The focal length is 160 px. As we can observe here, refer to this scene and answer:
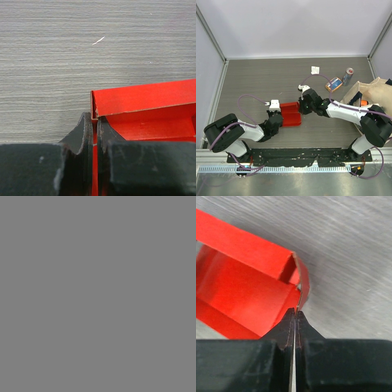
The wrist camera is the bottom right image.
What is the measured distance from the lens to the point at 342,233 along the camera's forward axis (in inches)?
6.98

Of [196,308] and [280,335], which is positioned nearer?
[280,335]

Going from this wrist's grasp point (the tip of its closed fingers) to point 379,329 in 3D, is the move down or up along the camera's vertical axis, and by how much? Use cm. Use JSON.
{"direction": "down", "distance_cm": 2.4}

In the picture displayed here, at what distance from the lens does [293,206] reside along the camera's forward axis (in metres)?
0.186

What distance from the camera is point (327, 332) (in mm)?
200

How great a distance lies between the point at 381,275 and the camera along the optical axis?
174 millimetres

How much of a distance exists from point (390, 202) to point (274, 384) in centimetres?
19.7

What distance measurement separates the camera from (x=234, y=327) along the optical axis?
0.682ft

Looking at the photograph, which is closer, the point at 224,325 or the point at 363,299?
the point at 363,299

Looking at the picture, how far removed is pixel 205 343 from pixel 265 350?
13 millimetres

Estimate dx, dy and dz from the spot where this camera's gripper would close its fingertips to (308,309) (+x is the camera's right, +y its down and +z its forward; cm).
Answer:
(1.8, 0.1, 5.1)

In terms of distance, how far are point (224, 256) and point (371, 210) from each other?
183 millimetres

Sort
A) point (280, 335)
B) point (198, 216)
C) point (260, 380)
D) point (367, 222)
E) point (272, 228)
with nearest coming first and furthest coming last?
point (260, 380) → point (280, 335) → point (198, 216) → point (367, 222) → point (272, 228)

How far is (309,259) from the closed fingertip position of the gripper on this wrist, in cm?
7.4

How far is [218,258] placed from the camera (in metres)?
0.211

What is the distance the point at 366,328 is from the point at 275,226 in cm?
16.5

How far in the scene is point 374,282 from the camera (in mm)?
177

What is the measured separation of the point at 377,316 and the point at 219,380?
18.8 centimetres

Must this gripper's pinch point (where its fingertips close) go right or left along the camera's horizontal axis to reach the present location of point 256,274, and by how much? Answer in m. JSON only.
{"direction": "left", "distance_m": 0.048}

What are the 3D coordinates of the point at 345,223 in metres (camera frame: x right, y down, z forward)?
(0.057, -0.078, 0.174)

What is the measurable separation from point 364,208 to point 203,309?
0.230 m

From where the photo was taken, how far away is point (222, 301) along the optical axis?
21.6 centimetres

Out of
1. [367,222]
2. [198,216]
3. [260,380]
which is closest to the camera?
[260,380]

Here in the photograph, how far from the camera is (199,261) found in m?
0.214

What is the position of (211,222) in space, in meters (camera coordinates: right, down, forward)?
(-0.066, -0.057, 0.129)

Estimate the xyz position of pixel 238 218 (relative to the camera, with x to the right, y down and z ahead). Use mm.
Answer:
(-71, -97, 204)

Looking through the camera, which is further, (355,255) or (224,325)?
(224,325)
